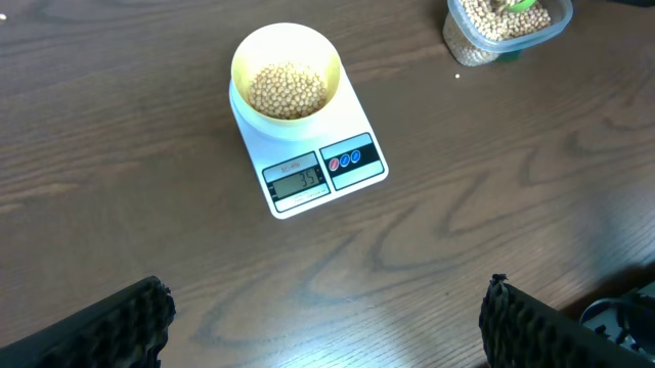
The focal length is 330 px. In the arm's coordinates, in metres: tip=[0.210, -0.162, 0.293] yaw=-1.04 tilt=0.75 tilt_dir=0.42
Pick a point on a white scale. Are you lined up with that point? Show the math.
White scale: at (306, 189)
Where the gripper would land if it went straight down: (300, 288)
Gap right in the picture ≈ 0.003 m
Gap up in the picture ≈ 0.111 m
Picture right, in the arm's axes = (cos(yaw), sin(yaw)) = (cos(-1.04), sin(-1.04)) = (0.506, -0.862)
Picture up, in the arm's axes = (-sin(yaw), cos(yaw)) = (0.862, 0.506)
Move = gap right × picture right + gap up × picture up = 0.003 × (0.506, -0.862) + 0.111 × (0.862, 0.506) = (0.097, 0.054) m
Target = tip + move = (0.210, -0.162) + (0.097, 0.054) = (0.307, -0.108) m
Length of the move = √(0.097² + 0.054²) = 0.111 m
Lined up (within 0.02 m)? 0.111 ≥ 0.02, so no
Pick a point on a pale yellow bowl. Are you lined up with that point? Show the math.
Pale yellow bowl: at (285, 38)
Where the gripper would land if it went straight down: (300, 288)
Gap right in the picture ≈ -0.031 m
Gap up in the picture ≈ 0.272 m
Picture right, in the arm's axes = (cos(yaw), sin(yaw)) = (cos(-1.04), sin(-1.04)) = (0.506, -0.862)
Picture up, in the arm's axes = (-sin(yaw), cos(yaw)) = (0.862, 0.506)
Move = gap right × picture right + gap up × picture up = -0.031 × (0.506, -0.862) + 0.272 × (0.862, 0.506) = (0.219, 0.164) m
Target = tip + move = (0.210, -0.162) + (0.219, 0.164) = (0.429, 0.002) m
Length of the move = √(0.219² + 0.164²) = 0.274 m
Lined up (within 0.02 m)? 0.274 ≥ 0.02, so no
